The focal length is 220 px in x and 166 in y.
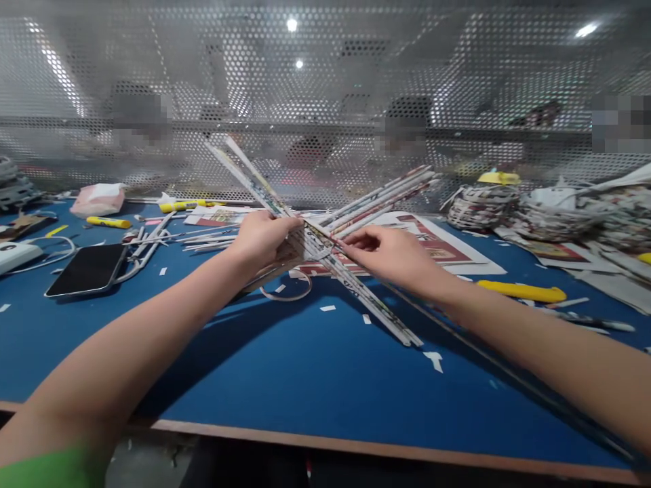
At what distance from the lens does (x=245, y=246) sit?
0.207 meters

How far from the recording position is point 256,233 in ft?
0.710

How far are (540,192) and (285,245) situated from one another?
68.0 centimetres

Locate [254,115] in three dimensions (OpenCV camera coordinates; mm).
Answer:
(-1165, -2787, 3410)

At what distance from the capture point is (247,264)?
20.9 cm

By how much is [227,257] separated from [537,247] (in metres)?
0.701

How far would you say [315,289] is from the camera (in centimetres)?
35.8

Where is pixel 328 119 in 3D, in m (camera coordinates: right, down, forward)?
(0.027, -3.102, 4.170)

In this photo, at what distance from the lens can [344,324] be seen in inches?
11.91

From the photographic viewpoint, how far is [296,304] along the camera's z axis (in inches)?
12.72

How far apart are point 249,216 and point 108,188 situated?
21.68 inches

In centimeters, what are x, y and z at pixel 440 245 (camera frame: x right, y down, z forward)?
(25.0, 0.4, 54.7)

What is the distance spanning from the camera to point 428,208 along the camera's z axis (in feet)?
2.585

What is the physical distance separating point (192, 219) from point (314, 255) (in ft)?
1.376

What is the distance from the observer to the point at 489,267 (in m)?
0.492

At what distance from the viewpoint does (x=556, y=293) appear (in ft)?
1.403
